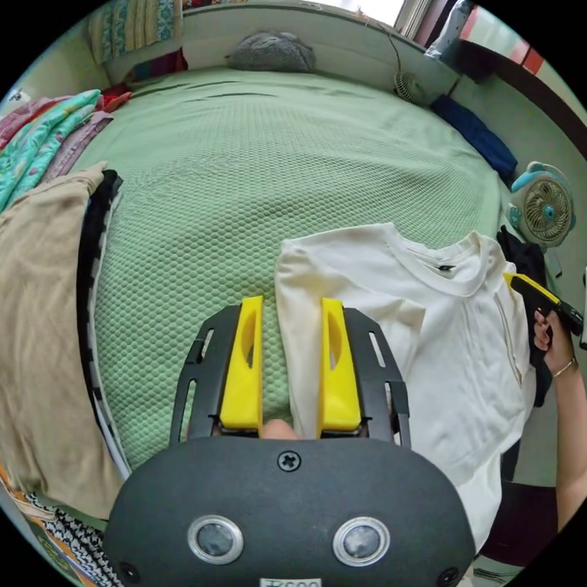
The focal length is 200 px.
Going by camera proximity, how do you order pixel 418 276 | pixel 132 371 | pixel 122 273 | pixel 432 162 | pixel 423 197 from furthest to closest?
pixel 432 162 → pixel 423 197 → pixel 418 276 → pixel 122 273 → pixel 132 371

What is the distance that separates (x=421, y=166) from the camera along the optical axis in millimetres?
318

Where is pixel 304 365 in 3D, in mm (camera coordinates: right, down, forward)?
(9, 59, 156)

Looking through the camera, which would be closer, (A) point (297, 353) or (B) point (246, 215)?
(A) point (297, 353)

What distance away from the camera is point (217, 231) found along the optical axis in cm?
18.4

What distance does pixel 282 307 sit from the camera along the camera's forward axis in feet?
0.57

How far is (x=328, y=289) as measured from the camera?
0.610 feet

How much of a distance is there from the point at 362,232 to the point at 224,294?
0.545 ft

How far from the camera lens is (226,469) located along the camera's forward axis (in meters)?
0.04

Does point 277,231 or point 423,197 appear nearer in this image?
point 277,231

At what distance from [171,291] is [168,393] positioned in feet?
0.29

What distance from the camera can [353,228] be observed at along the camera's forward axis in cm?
21.7

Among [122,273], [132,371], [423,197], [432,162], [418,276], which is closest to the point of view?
[132,371]

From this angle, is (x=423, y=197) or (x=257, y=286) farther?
(x=423, y=197)

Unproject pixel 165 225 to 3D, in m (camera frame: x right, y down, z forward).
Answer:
(-0.135, -0.075, 0.179)

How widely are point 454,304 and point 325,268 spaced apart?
0.17 meters

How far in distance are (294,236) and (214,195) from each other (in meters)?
0.11

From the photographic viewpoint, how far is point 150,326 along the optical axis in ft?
0.47

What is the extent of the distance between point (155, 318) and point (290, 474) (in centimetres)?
16.5

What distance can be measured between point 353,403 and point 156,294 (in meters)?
0.18

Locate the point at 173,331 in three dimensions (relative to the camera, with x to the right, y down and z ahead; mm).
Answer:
(-102, 30, 148)

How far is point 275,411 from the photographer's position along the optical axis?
0.14m

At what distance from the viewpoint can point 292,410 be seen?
0.473 ft
